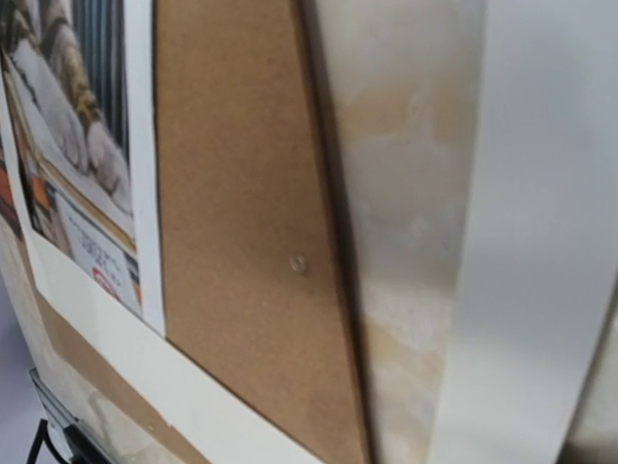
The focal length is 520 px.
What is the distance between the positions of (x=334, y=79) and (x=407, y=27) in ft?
0.063

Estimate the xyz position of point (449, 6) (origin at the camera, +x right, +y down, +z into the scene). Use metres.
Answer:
(0.022, -0.035, 0.078)

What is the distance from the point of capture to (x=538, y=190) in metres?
0.076

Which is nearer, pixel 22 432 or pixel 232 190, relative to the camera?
pixel 232 190

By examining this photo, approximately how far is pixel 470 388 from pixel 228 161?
7.4 centimetres

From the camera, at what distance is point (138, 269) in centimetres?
18.4

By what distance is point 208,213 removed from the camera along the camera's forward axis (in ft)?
0.452

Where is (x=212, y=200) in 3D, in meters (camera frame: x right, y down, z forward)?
(-0.025, -0.008, 0.134)

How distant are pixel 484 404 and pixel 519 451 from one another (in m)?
0.011

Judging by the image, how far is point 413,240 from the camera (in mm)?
98

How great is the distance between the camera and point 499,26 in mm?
72

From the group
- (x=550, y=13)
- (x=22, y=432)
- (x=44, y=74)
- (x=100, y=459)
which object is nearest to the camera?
(x=550, y=13)

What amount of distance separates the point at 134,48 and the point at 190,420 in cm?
13.9

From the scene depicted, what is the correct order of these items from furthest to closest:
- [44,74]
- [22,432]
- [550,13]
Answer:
[22,432]
[44,74]
[550,13]

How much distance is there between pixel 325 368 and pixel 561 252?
65 millimetres

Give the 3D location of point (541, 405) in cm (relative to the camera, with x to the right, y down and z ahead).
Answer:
(4.2, 3.1, 8.7)

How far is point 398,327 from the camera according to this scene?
109 mm

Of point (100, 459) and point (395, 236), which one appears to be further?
point (100, 459)

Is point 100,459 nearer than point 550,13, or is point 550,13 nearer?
point 550,13

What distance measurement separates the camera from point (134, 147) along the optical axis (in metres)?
0.157

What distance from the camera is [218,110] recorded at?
0.393ft

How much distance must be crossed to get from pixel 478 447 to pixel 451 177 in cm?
5.6

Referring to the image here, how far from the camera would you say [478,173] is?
83mm
